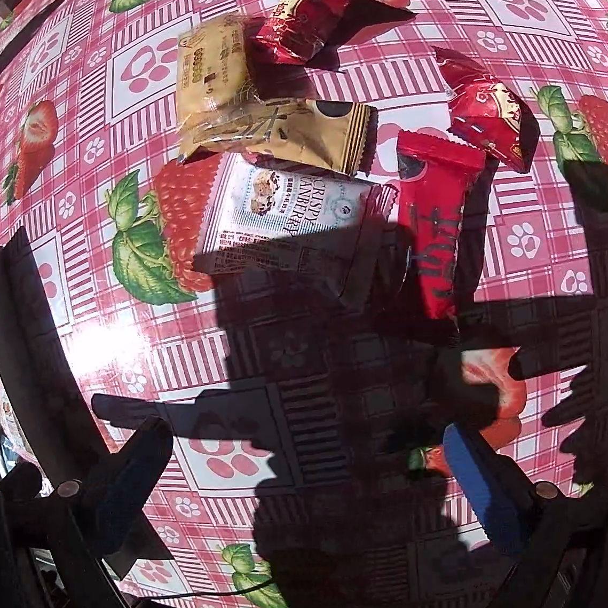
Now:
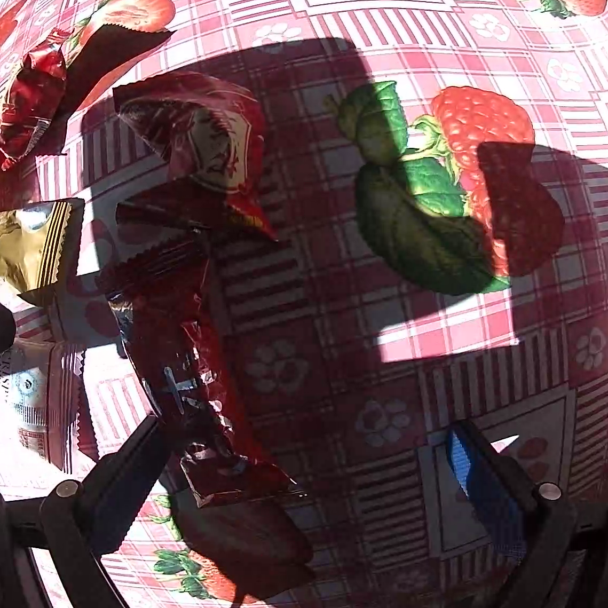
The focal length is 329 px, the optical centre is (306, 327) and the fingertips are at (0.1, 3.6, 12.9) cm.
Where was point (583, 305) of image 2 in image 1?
out of view
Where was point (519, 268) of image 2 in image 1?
out of view
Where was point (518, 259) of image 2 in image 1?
out of view
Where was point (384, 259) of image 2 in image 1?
[570, 185]
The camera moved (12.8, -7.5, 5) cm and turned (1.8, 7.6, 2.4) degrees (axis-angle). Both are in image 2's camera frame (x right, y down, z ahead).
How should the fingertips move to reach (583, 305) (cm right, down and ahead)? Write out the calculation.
In image 1: out of view, so can't triangulate
Depth by eye ≈ 11.0 cm
Right of the camera ≈ 12.6 cm
Down from the camera ≈ -1.0 cm
Offset = (right, down, depth) - fingertips = (12.6, -1.0, 11.0) - (0.1, 3.6, 12.9) = (12.5, -4.6, -1.9) cm
Between the fingers? no
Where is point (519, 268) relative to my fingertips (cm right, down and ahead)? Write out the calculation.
In image 1: out of view, so can't triangulate
Depth by eye ≈ 12.3 cm
Right of the camera ≈ 9.5 cm
Down from the camera ≈ -2.6 cm
Offset = (right, down, depth) - fingertips = (9.5, -2.6, 12.3) - (0.1, 3.6, 12.9) = (9.4, -6.2, -0.6) cm
Between the fingers? no
